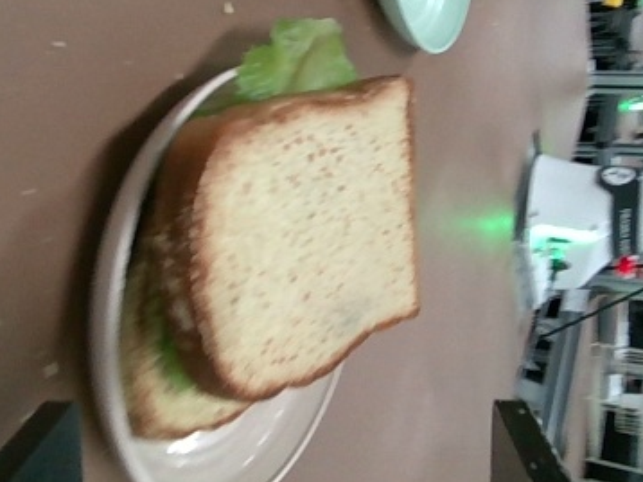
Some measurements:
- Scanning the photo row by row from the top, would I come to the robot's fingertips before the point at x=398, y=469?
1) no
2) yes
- 2) yes
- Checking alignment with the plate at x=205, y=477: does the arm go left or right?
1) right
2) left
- 2) left
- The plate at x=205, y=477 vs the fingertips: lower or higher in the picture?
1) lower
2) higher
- 1) lower
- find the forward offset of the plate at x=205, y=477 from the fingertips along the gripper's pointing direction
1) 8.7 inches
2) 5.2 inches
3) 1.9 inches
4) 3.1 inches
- 2) 5.2 inches
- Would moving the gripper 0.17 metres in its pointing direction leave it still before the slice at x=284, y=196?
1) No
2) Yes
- 1) No
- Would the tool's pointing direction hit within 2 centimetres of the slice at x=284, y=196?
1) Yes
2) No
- 2) No
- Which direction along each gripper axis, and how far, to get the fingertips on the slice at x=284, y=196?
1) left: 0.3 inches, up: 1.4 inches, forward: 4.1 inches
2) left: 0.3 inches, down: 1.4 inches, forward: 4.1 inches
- 1) left: 0.3 inches, up: 1.4 inches, forward: 4.1 inches
